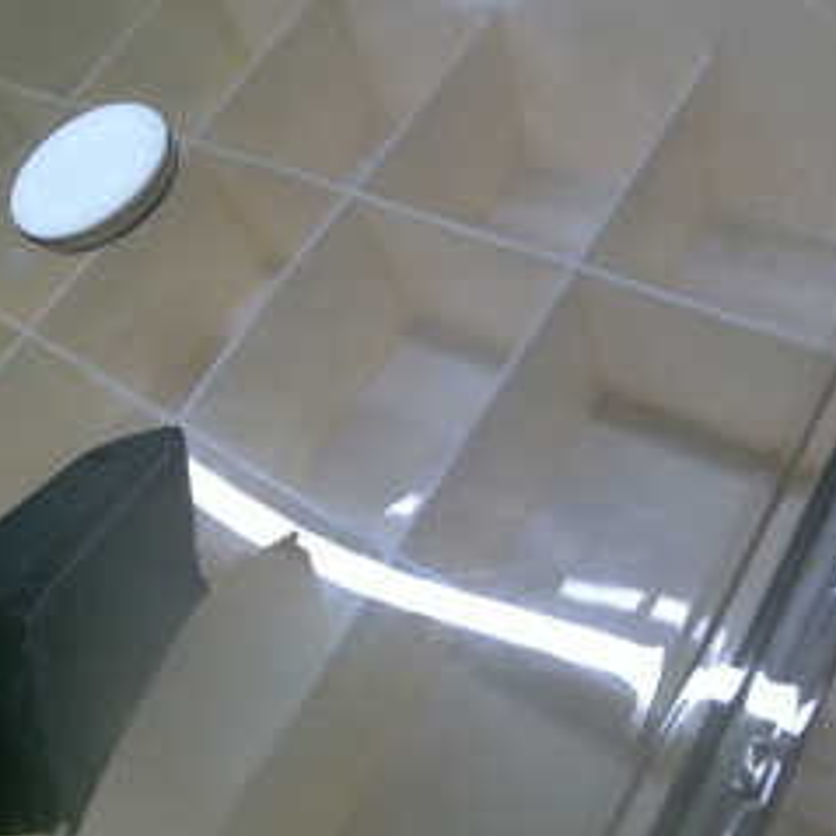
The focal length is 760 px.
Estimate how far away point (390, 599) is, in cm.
13.4
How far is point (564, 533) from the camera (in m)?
0.171
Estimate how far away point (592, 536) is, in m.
0.169
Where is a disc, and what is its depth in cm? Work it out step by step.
Location: (92, 169)
Edges: (12, 219), (172, 139)
Apparent size = √((172 − 12)² + (219 − 139)²) = 179 px
Real size ≈ 3.5 cm
Depth = focal length × real size ÷ apparent size = 760 × 3.5 ÷ 179 = 14.9 cm
